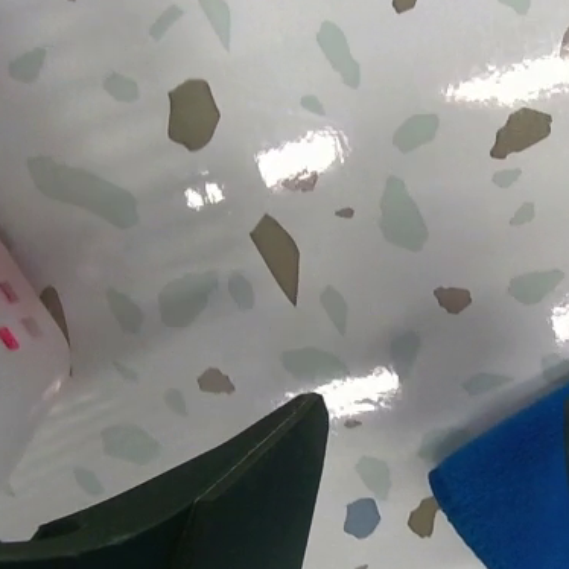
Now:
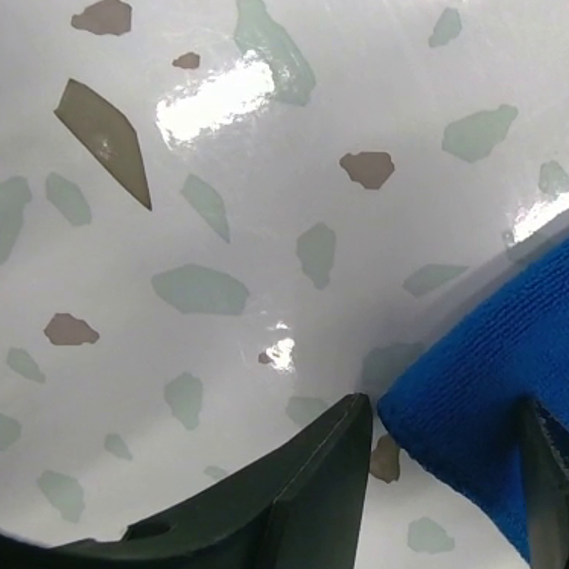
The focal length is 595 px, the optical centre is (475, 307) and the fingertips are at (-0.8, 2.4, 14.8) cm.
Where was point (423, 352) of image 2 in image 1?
[471, 439]
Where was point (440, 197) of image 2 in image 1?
[500, 325]
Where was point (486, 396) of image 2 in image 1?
[515, 482]
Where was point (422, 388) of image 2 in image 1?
[466, 468]
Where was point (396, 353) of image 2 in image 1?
[449, 436]
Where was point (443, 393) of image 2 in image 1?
[481, 471]
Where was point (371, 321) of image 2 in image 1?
[435, 409]
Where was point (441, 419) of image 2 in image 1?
[477, 495]
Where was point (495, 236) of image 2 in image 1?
[536, 359]
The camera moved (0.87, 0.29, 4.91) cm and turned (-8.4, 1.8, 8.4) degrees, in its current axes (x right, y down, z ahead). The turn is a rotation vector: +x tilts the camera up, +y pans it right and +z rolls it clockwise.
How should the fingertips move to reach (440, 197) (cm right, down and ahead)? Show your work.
Match in image 1: (500, 325)
Lens distortion: small
Without the rotation = (500, 325) rotated by (8.4, -1.8, -8.4) degrees = (477, 235)
Shift in y = 235 - 197 = 38 px
Pixels from centre = 235 - 307 = -72 px
Depth = (focal length × move down - pixels from centre × move ahead) / shift = (595 × 0.29 - (-72) × 4.91) / 38 = (172.55 - (-353.52)) / 38 = 526.07 / 38 = 13.8 cm
Right of the camera = (x - centre x) × depth / focal length = (440 - 475) × 13.8 / 595 = -0.8 cm
Down from the camera = (y - centre y) × depth / focal length = (197 - 307) × 13.8 / 595 = -2.6 cm
Offset = (right, down, depth) - fingertips = (-0.8, -2.6, 13.8) - (-0.8, 2.4, 14.8) = (0.0, -5.0, -1.0) cm
Between the fingers? no
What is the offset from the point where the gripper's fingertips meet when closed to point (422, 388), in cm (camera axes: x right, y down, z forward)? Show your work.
Match in image 1: (466, 468)
Lens distortion: small
Without the rotation = (466, 468) rotated by (8.4, -1.8, -8.4) degrees = (465, 379)
Shift in x = 465 - 422 = 43 px
Pixels from centre = 465 - 475 = -10 px
Depth = (focal length × move right - pixels from centre × move ahead) / shift = (595 × 0.87 - (-10) × 4.91) / 43 = (517.65 - (-49.1)) / 43 = 566.75 / 43 = 13.2 cm
Right of the camera = (x - centre x) × depth / focal length = (422 - 475) × 13.2 / 595 = -1.2 cm
Down from the camera = (y - centre y) × depth / focal length = (388 - 307) × 13.2 / 595 = 1.8 cm
Offset = (right, down, depth) - fingertips = (-1.2, 1.8, 13.2) - (-0.8, 2.4, 14.8) = (-0.4, -0.6, -1.6) cm
Between the fingers? maybe
